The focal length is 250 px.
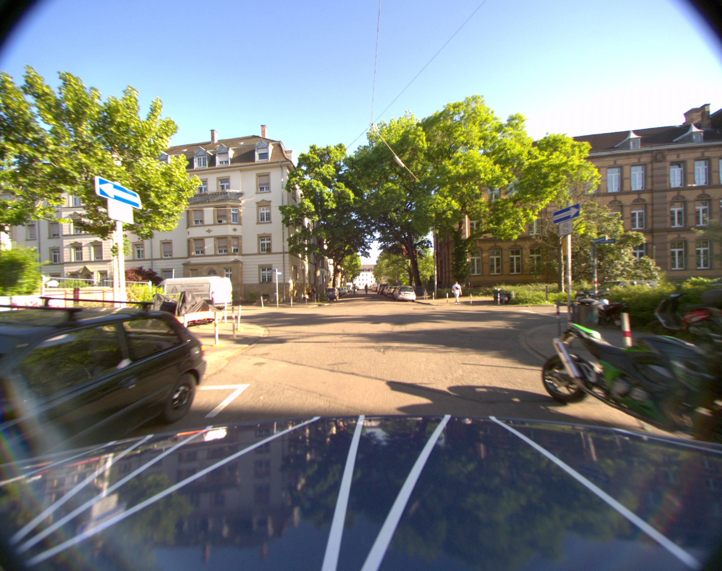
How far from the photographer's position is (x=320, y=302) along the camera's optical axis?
25.9 metres

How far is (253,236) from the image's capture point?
1036 inches

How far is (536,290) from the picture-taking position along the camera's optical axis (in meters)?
19.4

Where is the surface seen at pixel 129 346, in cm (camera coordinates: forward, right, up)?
(342, -314, -78)

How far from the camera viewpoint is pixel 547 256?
95.4 ft

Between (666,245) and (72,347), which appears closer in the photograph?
(72,347)

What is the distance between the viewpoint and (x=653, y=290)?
8237 millimetres

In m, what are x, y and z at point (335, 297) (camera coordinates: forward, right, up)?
(30.42, -3.25, -1.07)

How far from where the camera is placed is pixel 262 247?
87.8 ft

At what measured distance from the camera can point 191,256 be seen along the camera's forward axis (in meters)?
26.7

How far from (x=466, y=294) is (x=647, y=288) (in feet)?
54.7

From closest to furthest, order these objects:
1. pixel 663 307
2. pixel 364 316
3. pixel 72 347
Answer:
pixel 72 347
pixel 663 307
pixel 364 316

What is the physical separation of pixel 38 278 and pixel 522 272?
35.4m

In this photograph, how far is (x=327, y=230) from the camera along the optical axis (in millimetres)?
24664

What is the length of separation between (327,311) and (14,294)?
12.3 m

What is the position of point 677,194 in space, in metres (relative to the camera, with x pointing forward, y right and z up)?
(26.97, 33.53, 9.93)

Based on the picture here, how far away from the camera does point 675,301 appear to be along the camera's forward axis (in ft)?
19.6

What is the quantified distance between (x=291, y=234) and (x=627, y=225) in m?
36.5

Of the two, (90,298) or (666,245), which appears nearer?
(90,298)

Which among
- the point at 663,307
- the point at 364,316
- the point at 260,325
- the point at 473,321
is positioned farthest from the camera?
the point at 364,316

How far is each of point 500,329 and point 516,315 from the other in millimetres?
4039

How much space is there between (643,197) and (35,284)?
44719 millimetres

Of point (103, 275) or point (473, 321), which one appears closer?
point (473, 321)
